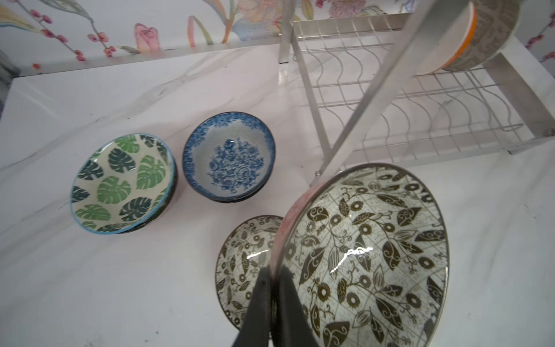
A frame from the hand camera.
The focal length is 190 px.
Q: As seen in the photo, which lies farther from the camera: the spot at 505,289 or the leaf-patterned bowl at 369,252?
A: the spot at 505,289
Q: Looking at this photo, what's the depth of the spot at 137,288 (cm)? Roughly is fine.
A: 25 cm
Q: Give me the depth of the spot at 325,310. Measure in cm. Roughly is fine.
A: 13 cm
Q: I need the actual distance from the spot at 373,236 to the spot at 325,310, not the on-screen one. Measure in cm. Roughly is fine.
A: 6 cm
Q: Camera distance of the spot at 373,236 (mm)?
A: 146 mm
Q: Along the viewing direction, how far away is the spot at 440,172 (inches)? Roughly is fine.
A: 13 in
